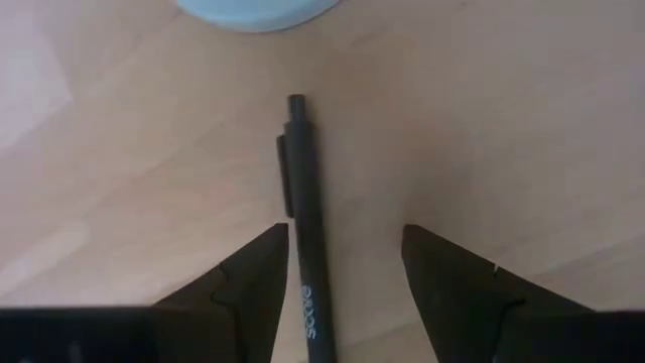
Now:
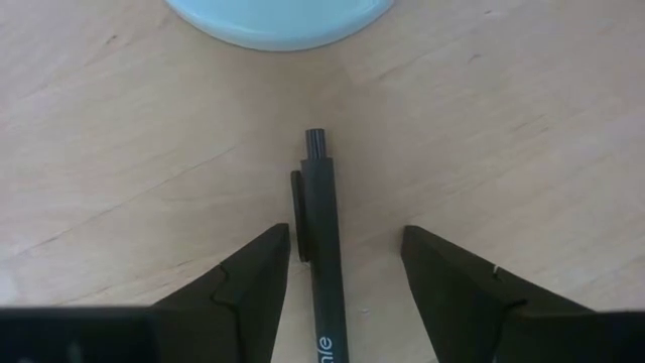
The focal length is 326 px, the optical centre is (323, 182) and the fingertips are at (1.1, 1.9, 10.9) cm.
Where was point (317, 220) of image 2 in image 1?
[300, 181]
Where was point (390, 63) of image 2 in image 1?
[372, 25]
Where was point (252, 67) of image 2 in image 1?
[248, 47]
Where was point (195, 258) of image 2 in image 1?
[211, 221]
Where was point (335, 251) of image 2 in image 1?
[317, 207]
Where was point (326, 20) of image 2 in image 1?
out of view
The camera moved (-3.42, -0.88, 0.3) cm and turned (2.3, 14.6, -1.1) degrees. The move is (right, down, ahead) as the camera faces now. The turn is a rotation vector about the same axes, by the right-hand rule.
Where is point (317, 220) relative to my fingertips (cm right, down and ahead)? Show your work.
Match in image 1: (300, 181)
Lens distortion: small
With the camera's turn undone = (300, 181) rotated by (-2.3, -14.6, 1.1) degrees = (213, 193)
Shift in x = 213 - 317 = -104 px
Pixels from centre = 213 - 323 = -110 px
Depth = (focal length * move right - pixels from centre * move ahead) / shift = (326 * (-3.42) - (-110) * 0.3) / (-104) = (-1114.92 - (-33)) / (-104) = -1081.92 / (-104) = 10.4 cm
Right of the camera = (x - centre x) * depth / focal length = (317 - 323) * 10.4 / 326 = -0.2 cm
Down from the camera = (y - centre y) * depth / focal length = (220 - 182) * 10.4 / 326 = 1.2 cm
From the fingertips = (right, down, depth) - fingertips = (-0.2, 1.2, 10.4) - (1.1, 1.9, 10.9) = (-1.3, -0.7, -0.5) cm
Is that point where the fingertips would close? yes
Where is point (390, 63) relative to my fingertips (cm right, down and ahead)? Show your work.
Match in image 1: (372, 25)
Lens distortion: small
With the camera's turn undone = (372, 25) rotated by (-2.3, -14.6, 1.1) degrees = (291, 42)
Shift in x = 291 - 390 = -99 px
Pixels from centre = 291 - 323 = -32 px
Depth = (focal length * move right - pixels from centre * move ahead) / shift = (326 * (-3.42) - (-32) * 0.3) / (-99) = (-1114.92 - (-9.6)) / (-99) = -1105.32 / (-99) = 11.2 cm
Right of the camera = (x - centre x) * depth / focal length = (390 - 323) * 11.2 / 326 = 2.3 cm
Down from the camera = (y - centre y) * depth / focal length = (63 - 182) * 11.2 / 326 = -4.1 cm
From the fingertips = (right, down, depth) - fingertips = (2.3, -4.1, 11.2) - (1.1, 1.9, 10.9) = (1.2, -6.0, 0.3) cm
Is that point where the fingertips would close? no
